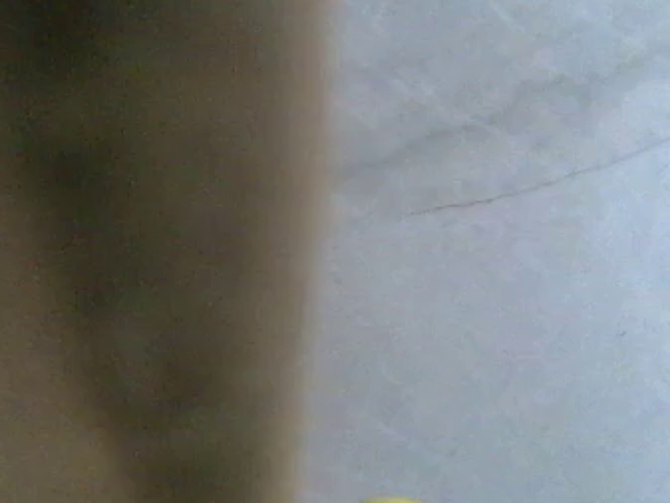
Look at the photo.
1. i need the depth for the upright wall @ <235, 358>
14.0 cm
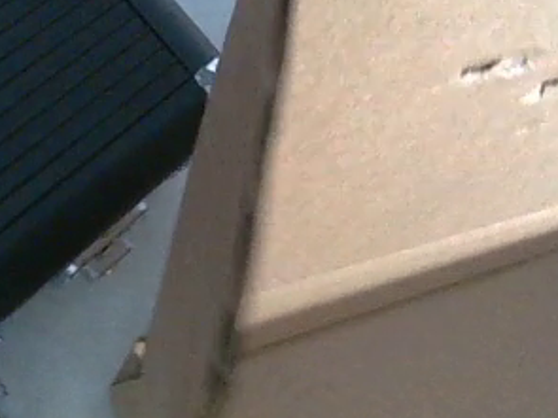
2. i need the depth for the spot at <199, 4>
25.8 cm
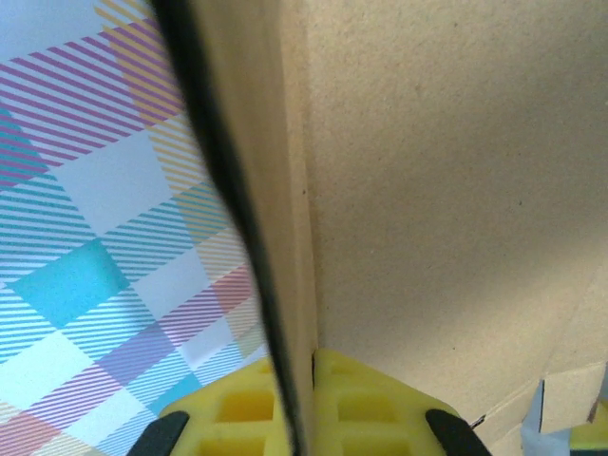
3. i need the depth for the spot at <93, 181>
34.5 cm
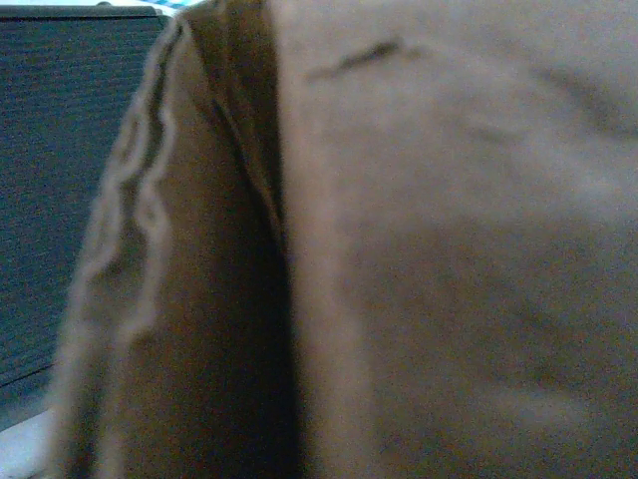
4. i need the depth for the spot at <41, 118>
19.2 cm
